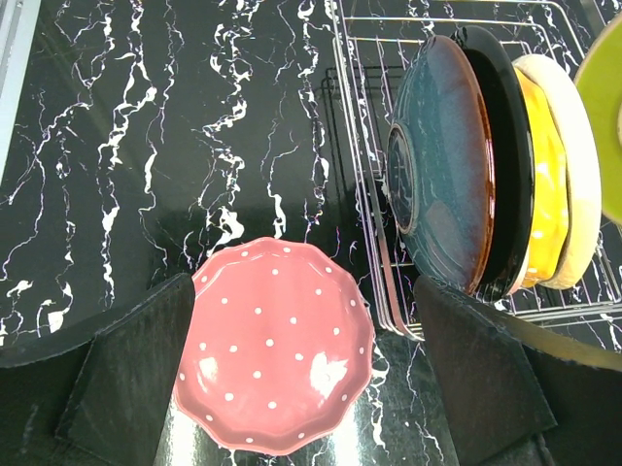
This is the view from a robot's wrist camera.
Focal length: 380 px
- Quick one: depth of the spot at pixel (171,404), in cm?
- It's about 34.7 cm away.
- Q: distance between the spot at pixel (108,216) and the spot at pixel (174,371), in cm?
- Roughly 32.4 cm.
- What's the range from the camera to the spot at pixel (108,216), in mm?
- Looks like 395 mm.
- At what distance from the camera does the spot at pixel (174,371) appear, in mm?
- The spot at pixel (174,371) sits about 126 mm away.
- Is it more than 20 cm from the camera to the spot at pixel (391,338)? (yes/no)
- Yes
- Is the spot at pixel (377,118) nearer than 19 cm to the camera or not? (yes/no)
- No
